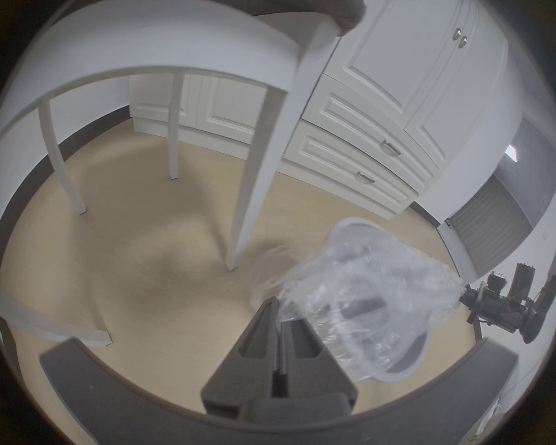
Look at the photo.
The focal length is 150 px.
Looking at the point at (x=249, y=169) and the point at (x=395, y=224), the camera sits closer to the point at (x=249, y=169).
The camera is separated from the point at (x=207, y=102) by 0.448 m.
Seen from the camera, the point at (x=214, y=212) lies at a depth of 0.420 m.
